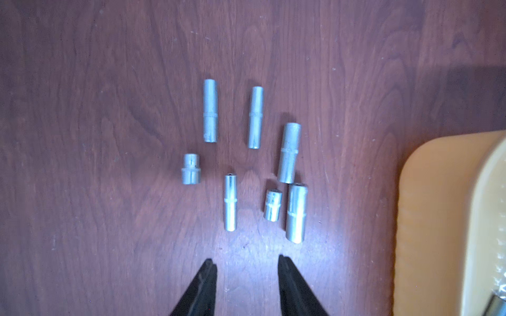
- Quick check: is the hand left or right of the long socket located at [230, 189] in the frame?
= right
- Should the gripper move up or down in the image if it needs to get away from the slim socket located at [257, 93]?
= down
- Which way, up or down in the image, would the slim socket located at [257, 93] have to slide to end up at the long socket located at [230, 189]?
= down
